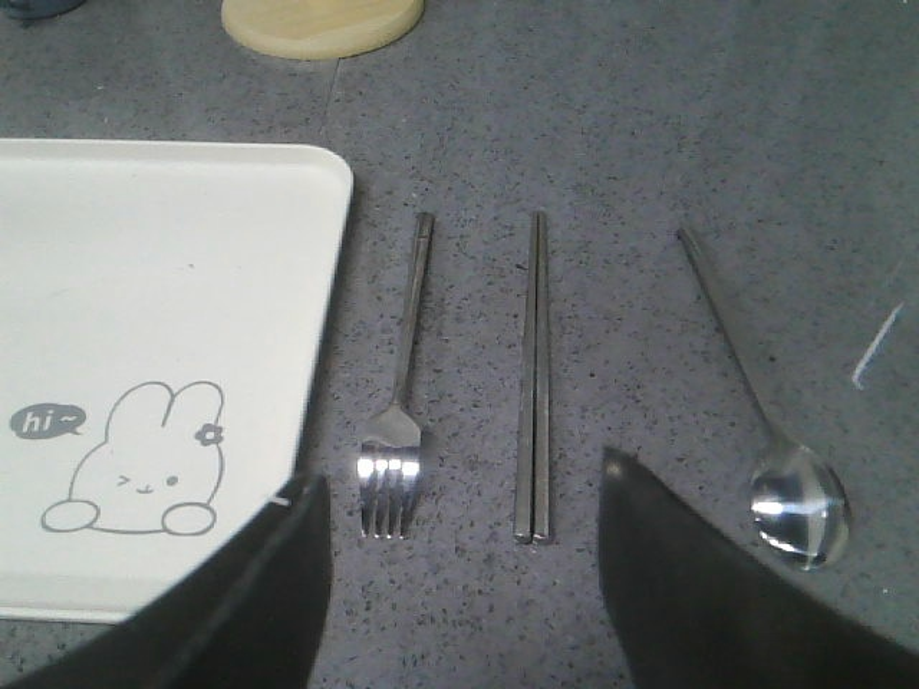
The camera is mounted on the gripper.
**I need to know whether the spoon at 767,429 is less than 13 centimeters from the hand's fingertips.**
No.

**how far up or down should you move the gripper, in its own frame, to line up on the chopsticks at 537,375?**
Down by 6.0 centimeters.

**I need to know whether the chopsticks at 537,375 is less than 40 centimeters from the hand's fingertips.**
Yes.

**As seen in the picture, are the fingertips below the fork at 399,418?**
Yes.

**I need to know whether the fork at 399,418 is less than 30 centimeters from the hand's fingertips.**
Yes.

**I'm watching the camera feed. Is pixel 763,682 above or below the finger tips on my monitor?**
Below.

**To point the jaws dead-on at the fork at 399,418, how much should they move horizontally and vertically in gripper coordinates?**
Left by 2.7 centimeters and down by 6.9 centimeters.

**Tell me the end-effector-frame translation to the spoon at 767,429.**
Right by 12.7 centimeters, down by 7.4 centimeters and forward by 16.8 centimeters.

